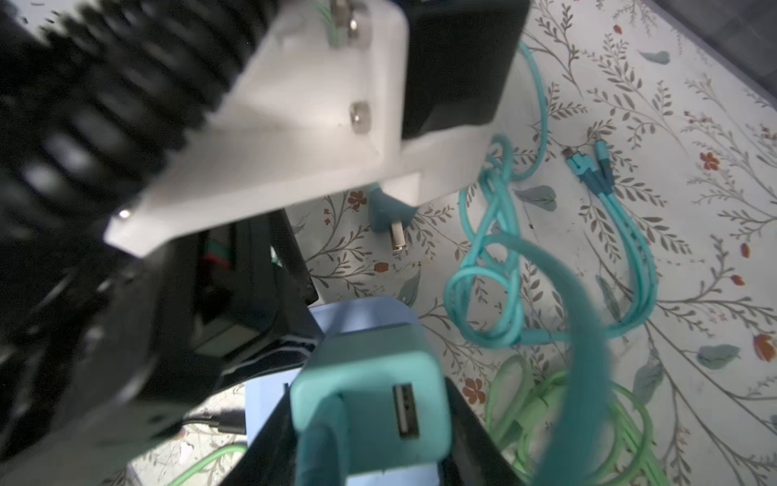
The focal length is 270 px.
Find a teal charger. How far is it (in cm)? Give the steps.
Location: (373, 371)
Edge pixels: (292, 416), (445, 391)
Size in the image = √((445 - 292)² + (416 - 391)²) = 155 px
Actual size ≈ 3.9 cm
Distance = focal length × actual size / size in the image = 270 × 3.9 / 155 = 6.8 cm
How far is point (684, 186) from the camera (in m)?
0.21
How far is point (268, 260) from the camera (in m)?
0.08
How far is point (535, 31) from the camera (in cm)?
23.1
